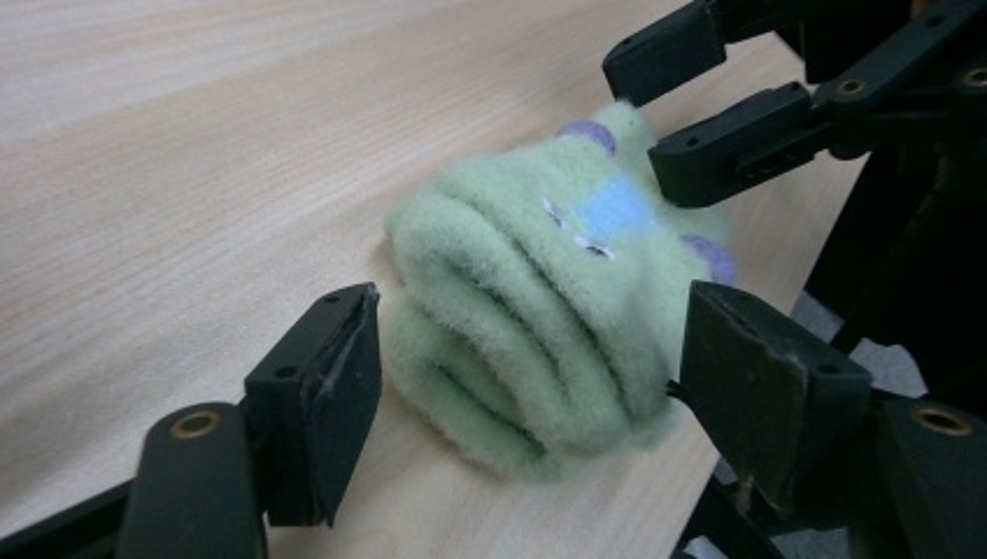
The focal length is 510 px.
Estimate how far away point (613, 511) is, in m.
0.142
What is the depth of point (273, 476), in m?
0.067
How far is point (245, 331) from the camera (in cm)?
12.2
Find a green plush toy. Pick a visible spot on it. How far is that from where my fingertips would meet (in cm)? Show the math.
Where the fingertips would meet: pixel (536, 313), depth ≈ 11.4 cm
Green plush toy: pixel (550, 257), depth ≈ 10.7 cm
Forward = object depth - fingertip depth = 10.7 - 11.4 = -0.7 cm
Right of the fingertips ≈ 0.2 cm
Down from the fingertips ≈ -1.2 cm
Total distance = √(forward² + right² + down²) = √((-0.7)² + 0.2² + (-1.2)²) = 1.4 cm
